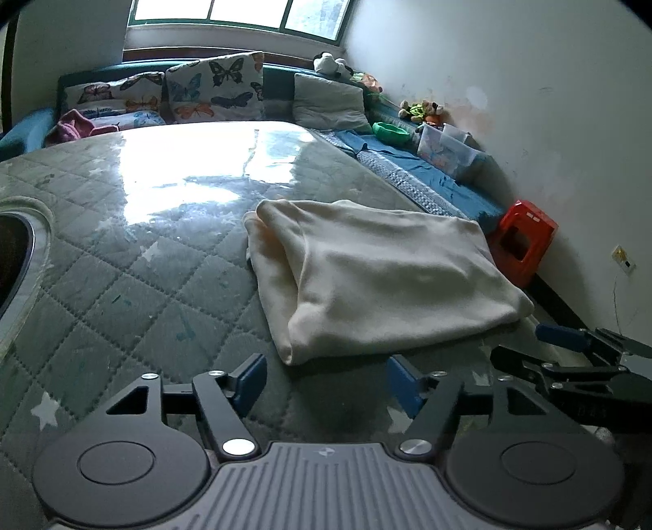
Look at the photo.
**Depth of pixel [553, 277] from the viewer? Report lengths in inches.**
Roughly 61.4 inches

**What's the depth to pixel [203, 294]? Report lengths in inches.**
Roughly 8.0 inches

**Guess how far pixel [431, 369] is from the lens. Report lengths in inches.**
Roughly 8.4 inches

